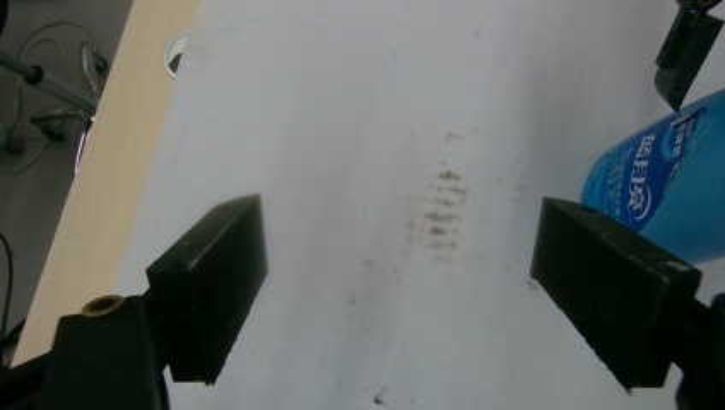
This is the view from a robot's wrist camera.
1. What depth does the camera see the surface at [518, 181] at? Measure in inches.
Approx. 11.3 in.
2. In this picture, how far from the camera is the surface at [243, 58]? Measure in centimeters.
Approx. 34.1 cm.
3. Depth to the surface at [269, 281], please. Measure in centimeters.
Approx. 30.2 cm.
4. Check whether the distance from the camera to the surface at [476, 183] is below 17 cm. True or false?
False.
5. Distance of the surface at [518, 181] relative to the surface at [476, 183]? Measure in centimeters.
Approx. 3.2 cm.
